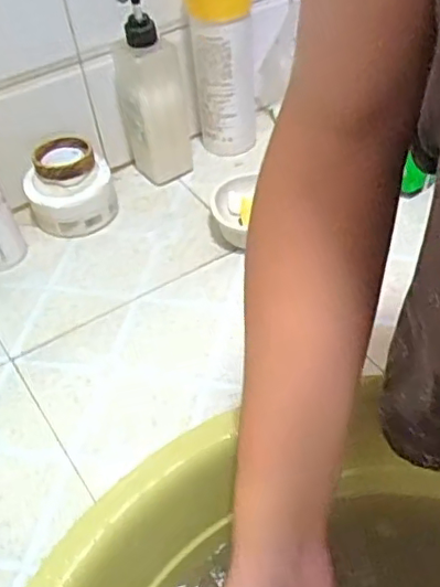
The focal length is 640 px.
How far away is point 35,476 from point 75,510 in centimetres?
5.6

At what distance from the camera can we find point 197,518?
390 mm

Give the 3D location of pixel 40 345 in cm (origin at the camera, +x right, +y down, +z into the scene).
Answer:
(-19.1, 6.0, 69.0)

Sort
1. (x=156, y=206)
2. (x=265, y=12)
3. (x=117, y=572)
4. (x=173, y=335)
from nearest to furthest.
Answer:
(x=117, y=572) < (x=173, y=335) < (x=156, y=206) < (x=265, y=12)

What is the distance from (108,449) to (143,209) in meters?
0.360

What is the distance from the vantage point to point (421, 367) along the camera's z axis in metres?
0.314

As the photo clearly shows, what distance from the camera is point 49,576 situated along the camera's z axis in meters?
0.335

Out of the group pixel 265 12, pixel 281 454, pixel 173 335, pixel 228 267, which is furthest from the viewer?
pixel 265 12

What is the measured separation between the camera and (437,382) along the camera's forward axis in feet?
0.948

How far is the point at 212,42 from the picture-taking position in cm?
83.8

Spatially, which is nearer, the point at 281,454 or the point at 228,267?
the point at 281,454

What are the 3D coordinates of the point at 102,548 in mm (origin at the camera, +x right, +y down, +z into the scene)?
(-68, 146, 347)

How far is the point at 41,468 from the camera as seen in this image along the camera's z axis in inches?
22.58

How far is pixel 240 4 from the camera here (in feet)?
2.725

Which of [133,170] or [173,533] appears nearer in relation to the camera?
[173,533]

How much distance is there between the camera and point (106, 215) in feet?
2.707

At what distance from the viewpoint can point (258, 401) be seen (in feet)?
1.045

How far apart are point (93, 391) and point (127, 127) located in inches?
16.08

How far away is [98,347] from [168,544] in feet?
1.090

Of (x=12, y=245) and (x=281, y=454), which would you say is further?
(x=12, y=245)

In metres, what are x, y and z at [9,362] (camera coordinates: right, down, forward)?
(-0.219, 0.075, 0.674)

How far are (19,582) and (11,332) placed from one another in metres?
0.286

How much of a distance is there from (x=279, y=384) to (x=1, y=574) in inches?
13.08
